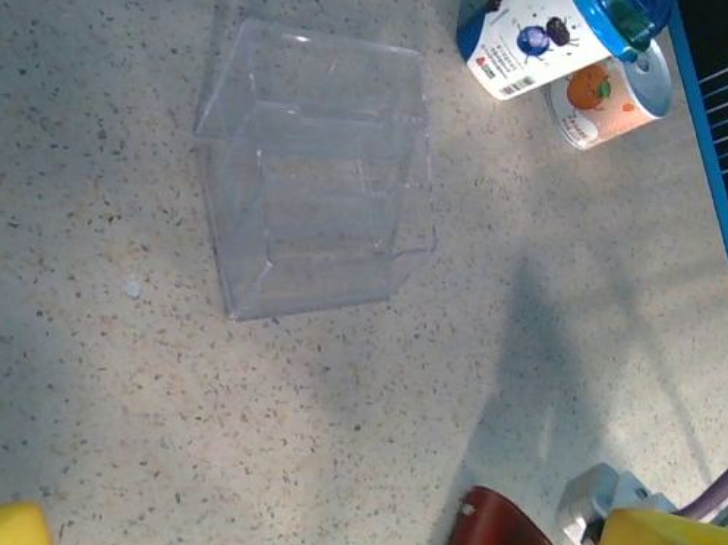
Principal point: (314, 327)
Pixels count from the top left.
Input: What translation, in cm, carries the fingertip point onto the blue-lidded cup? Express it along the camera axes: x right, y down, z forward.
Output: (14.0, -22.5, 26.8)
